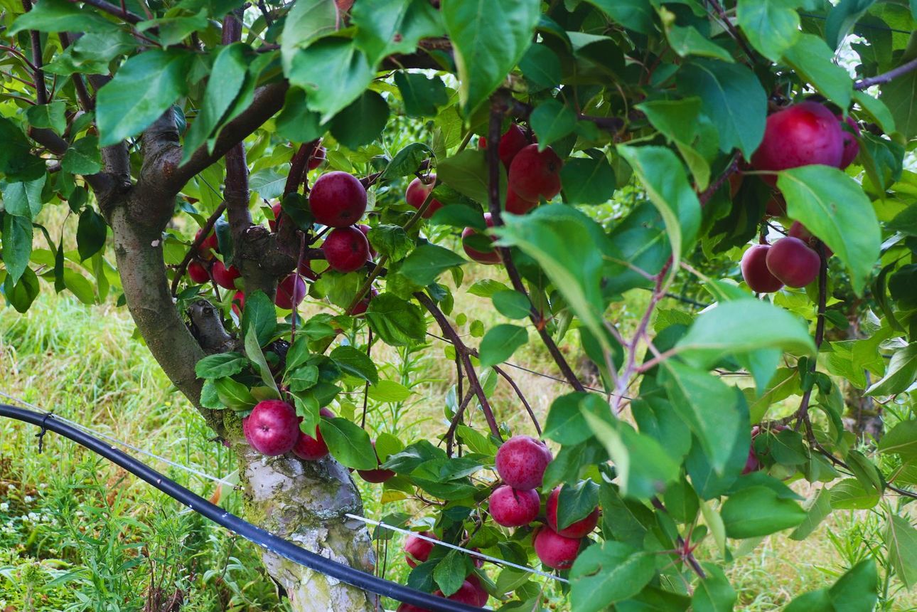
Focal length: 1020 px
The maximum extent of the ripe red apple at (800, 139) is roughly 2.4 inches.
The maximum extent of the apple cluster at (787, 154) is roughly 5.0 inches.
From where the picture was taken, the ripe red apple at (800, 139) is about 25.7 inches away.
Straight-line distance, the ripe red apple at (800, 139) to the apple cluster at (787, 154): 0.5 inches.
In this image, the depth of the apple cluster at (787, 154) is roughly 25.8 inches.
